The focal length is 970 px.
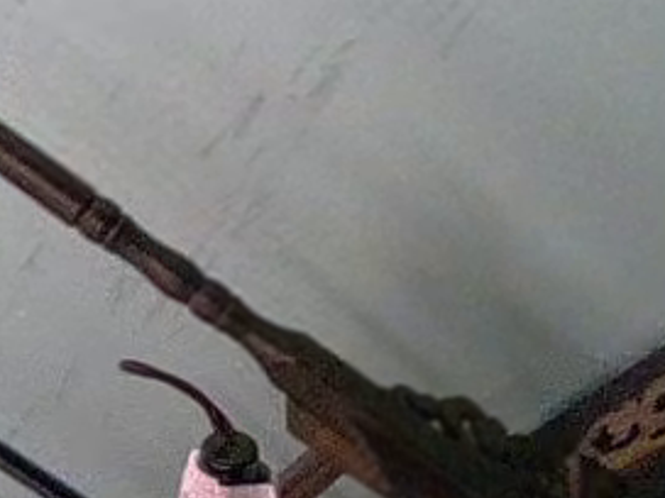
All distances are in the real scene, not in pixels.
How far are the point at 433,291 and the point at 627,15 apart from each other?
0.128 meters

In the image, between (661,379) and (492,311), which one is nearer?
(661,379)

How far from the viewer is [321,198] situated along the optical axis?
0.386 m

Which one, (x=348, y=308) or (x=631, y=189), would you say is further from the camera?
(x=348, y=308)

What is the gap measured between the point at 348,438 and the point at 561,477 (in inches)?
3.49

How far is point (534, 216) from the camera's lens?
37.3 cm

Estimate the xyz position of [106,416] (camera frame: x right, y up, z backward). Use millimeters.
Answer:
(-117, -87, -484)

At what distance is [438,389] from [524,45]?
159 millimetres

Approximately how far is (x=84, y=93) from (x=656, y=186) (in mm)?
214

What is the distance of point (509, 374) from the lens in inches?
16.39

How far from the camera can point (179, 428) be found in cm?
47.8

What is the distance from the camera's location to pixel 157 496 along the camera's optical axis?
512 mm

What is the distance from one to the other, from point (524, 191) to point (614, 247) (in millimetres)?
40

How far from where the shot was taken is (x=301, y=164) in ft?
1.242

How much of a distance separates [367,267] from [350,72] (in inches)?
3.35

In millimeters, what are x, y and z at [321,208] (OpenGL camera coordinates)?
(-5, 16, -389)

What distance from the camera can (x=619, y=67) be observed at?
0.337 meters

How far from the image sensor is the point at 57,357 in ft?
1.529

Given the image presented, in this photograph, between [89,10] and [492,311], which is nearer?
[89,10]

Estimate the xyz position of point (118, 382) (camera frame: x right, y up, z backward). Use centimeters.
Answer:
(-10.6, -6.6, -46.8)

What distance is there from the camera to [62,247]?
425 mm
